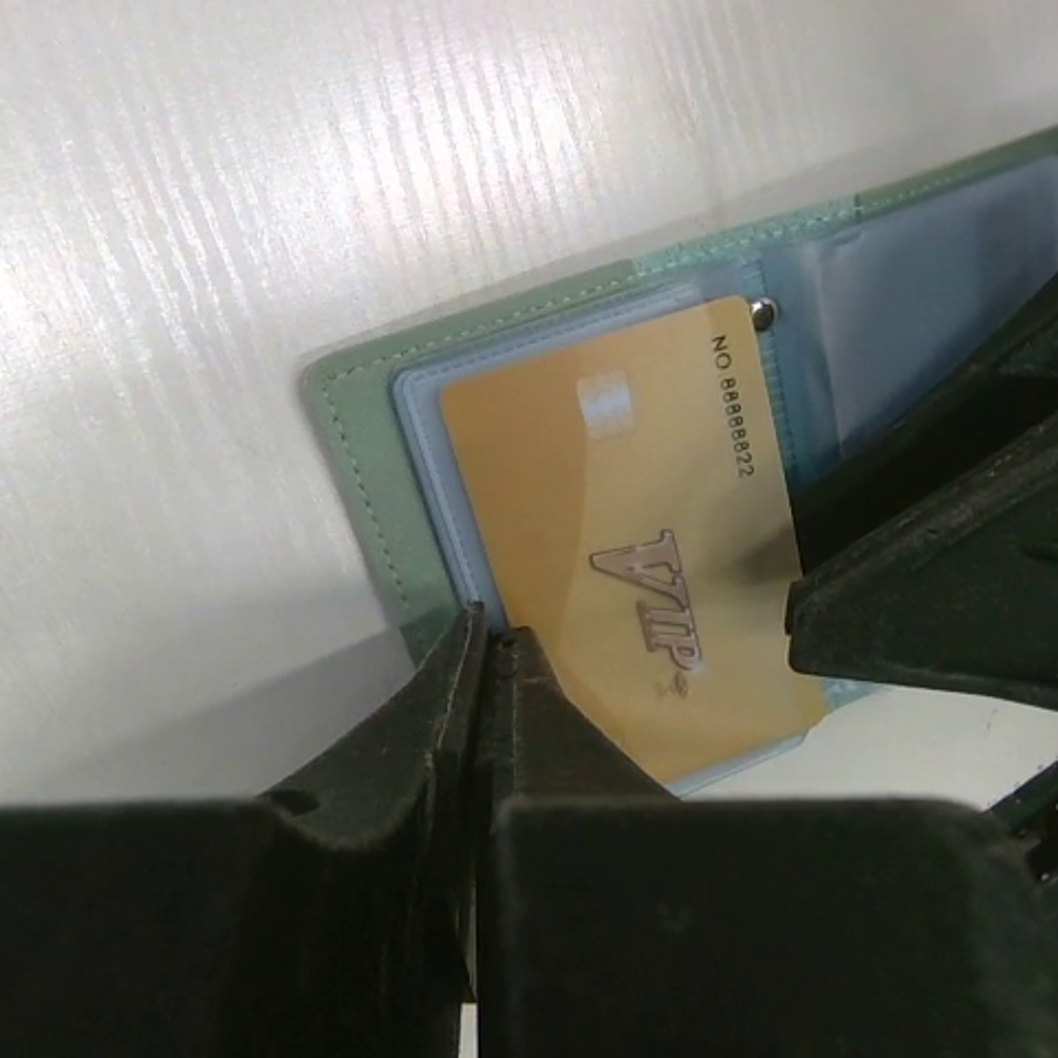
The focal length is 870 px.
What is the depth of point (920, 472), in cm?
15.2
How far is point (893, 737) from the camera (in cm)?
20.5
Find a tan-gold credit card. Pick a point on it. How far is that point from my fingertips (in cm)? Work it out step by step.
Where the fingertips would meet: at (499, 648), depth ≈ 14.9 cm
Tan-gold credit card: at (616, 452), depth ≈ 15.0 cm
Forward = object depth - fingertip depth = 15.0 - 14.9 = 0.1 cm
Right of the fingertips ≈ 2.0 cm
Down from the fingertips ≈ -3.4 cm
Distance = √(forward² + right² + down²) = √(0.1² + 2.0² + (-3.4)²) = 3.9 cm
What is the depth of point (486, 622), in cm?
14.5
